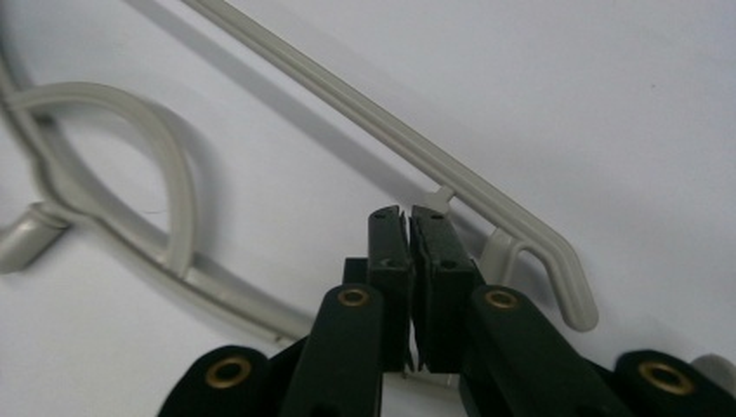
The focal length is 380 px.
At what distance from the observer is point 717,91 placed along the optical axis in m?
0.163

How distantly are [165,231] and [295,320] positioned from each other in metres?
0.070

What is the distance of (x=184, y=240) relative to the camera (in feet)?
0.483

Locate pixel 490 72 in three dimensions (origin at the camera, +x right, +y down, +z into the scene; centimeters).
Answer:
(5.7, -6.3, 17.3)

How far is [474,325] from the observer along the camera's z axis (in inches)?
2.72

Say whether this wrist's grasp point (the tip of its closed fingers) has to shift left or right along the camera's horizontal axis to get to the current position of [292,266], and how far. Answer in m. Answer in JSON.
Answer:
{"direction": "left", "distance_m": 0.037}

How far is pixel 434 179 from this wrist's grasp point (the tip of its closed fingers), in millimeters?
43

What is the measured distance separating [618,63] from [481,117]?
71mm

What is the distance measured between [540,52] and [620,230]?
89mm

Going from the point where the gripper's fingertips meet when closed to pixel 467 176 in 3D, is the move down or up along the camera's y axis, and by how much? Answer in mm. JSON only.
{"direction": "up", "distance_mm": 18}

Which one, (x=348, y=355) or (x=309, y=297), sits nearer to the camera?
(x=348, y=355)

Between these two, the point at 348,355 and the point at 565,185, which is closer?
the point at 348,355

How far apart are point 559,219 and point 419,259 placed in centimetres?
8.7

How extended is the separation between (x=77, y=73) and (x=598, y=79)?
0.248 metres

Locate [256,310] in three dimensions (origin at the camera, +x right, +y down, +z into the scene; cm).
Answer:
(-4.0, 3.7, 13.6)

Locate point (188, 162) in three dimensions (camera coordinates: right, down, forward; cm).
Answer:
(-7.8, -2.0, 16.3)

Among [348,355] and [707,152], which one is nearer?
[348,355]

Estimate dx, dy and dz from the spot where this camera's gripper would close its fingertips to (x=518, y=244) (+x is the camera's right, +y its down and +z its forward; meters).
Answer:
(0.043, 0.006, 0.017)

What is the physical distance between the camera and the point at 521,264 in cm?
13.5

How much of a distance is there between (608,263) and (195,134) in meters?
0.177

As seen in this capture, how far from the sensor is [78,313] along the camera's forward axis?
0.141 metres

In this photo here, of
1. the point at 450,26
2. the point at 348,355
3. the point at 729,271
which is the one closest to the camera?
the point at 348,355

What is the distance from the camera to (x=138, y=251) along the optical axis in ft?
0.487

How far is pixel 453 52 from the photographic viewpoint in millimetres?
178

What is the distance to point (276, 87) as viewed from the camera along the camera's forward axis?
17.6cm

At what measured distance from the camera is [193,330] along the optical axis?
0.137 metres

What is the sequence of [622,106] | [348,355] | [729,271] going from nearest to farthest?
[348,355], [729,271], [622,106]
